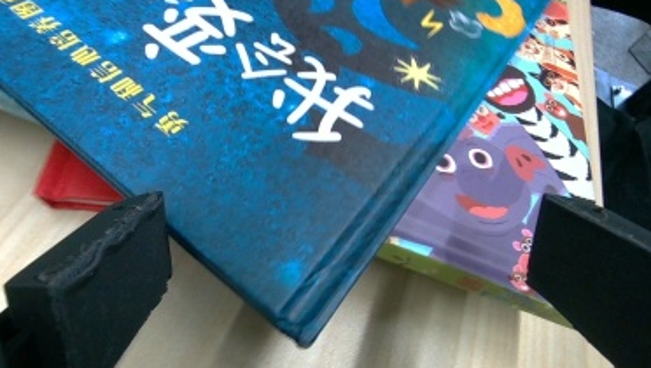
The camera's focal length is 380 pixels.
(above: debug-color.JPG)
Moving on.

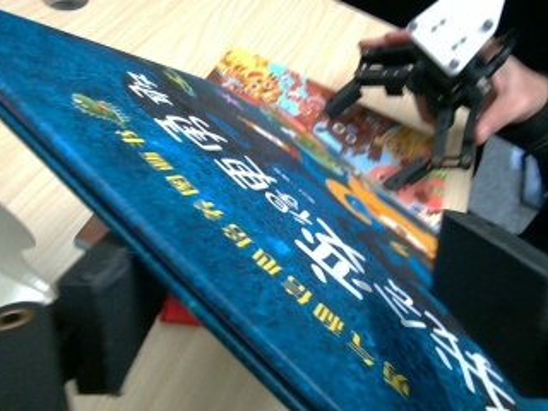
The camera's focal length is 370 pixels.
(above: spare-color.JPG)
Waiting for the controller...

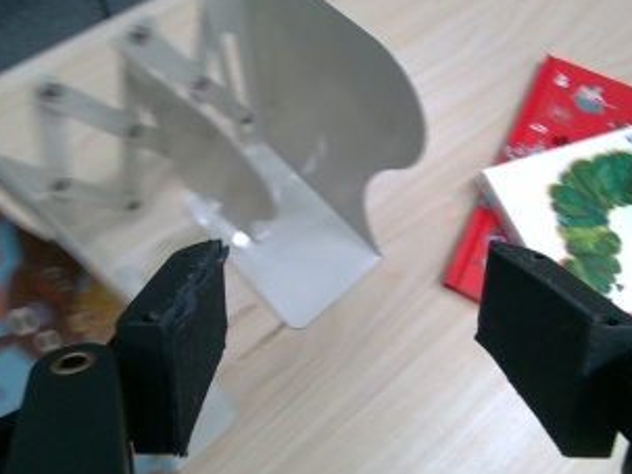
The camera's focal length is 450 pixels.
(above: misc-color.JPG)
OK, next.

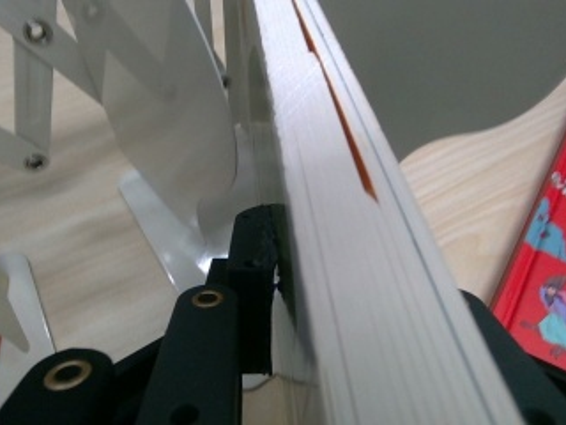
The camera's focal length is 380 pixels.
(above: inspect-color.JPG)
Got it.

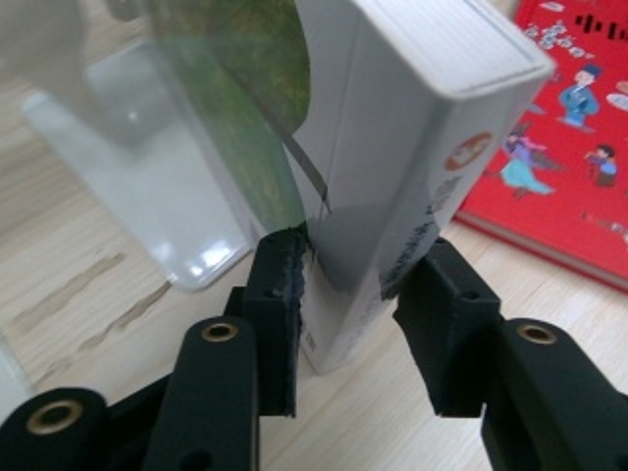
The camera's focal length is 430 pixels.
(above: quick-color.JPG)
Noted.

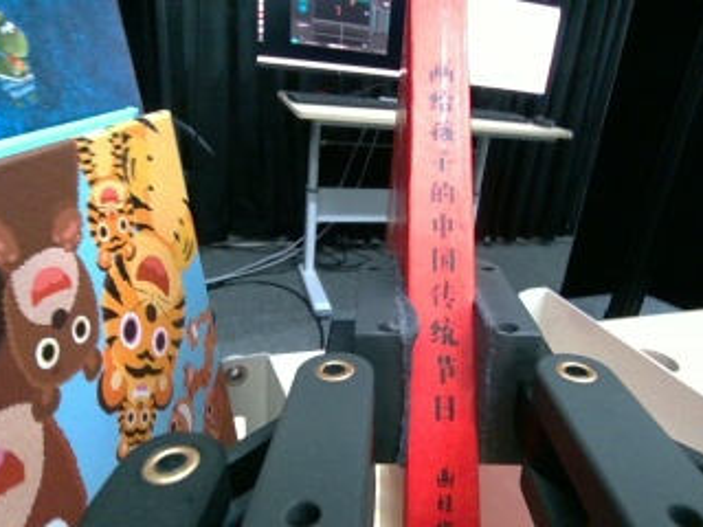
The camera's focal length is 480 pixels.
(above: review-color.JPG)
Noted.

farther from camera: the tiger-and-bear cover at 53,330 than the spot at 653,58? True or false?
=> False
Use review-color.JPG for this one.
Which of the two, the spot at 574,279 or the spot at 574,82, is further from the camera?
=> The spot at 574,82
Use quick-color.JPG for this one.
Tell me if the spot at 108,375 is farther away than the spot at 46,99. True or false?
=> False
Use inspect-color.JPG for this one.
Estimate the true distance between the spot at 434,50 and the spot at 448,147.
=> 0.168 m
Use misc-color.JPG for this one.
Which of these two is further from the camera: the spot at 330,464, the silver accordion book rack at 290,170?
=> The silver accordion book rack at 290,170
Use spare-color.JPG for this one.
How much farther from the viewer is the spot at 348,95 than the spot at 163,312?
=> 0.087 m
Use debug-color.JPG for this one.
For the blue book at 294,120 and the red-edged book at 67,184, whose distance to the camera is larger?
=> The red-edged book
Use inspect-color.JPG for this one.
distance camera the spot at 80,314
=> 0.175 m
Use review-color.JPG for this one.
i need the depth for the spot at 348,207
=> 2.078 m
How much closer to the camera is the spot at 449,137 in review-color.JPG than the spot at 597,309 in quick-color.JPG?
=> 0.072 m
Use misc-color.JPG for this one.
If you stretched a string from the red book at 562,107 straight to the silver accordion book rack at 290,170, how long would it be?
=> 0.235 m
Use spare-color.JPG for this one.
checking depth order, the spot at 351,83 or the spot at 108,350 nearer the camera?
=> The spot at 108,350
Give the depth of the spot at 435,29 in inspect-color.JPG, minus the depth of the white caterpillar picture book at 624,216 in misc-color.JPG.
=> -0.221 m
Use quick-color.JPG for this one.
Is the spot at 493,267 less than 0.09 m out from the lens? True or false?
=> False
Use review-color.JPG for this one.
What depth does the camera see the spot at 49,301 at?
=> 0.090 m
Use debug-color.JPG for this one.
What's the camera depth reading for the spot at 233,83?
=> 0.109 m
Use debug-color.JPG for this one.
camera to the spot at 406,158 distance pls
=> 0.105 m
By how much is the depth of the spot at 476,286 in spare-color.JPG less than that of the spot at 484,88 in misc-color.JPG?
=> 0.319 m
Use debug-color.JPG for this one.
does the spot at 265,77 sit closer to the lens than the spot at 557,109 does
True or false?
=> True
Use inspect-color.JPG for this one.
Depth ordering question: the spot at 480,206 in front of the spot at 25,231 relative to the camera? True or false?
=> False
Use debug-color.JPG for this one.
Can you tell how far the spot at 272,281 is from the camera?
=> 0.081 m
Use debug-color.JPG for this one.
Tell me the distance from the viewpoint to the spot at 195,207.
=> 0.087 m
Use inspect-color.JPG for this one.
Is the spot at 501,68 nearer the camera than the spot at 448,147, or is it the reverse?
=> The spot at 501,68
